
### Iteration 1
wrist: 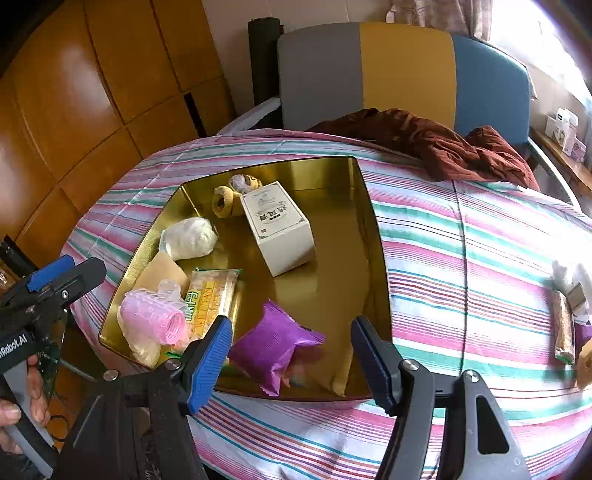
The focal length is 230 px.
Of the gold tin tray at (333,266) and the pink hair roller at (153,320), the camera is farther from the gold tin tray.
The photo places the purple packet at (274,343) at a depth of 15.3 cm.

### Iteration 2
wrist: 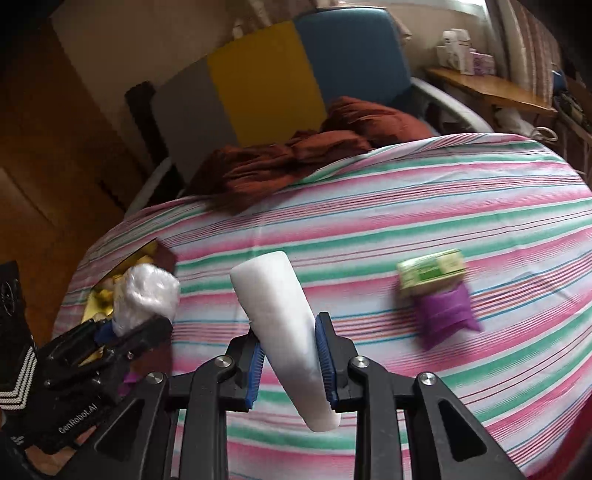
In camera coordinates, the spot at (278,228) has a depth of 32.6 cm.
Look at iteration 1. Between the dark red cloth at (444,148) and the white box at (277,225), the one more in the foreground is the white box.
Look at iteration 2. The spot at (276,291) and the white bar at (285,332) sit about 1.7 cm from each other.
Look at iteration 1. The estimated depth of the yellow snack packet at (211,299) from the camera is 20.6 cm.
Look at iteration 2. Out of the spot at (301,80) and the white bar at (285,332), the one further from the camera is the spot at (301,80).
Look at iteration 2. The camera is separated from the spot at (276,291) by 9.0 cm.
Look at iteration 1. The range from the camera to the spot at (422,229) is 24.4 cm.
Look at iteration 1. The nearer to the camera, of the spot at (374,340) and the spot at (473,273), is the spot at (374,340).
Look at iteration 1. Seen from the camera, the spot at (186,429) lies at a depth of 4.5 cm.
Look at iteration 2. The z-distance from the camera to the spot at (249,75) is 65.1 cm.
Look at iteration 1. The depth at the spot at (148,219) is 38.6 cm.
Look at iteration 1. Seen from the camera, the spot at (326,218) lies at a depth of 28.0 cm.
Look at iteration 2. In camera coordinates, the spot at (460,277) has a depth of 17.5 cm.
